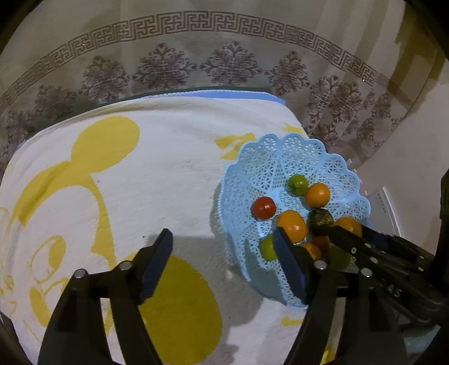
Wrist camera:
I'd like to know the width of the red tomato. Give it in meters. 0.031
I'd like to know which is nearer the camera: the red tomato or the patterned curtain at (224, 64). red tomato
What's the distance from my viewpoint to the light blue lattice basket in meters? 0.231
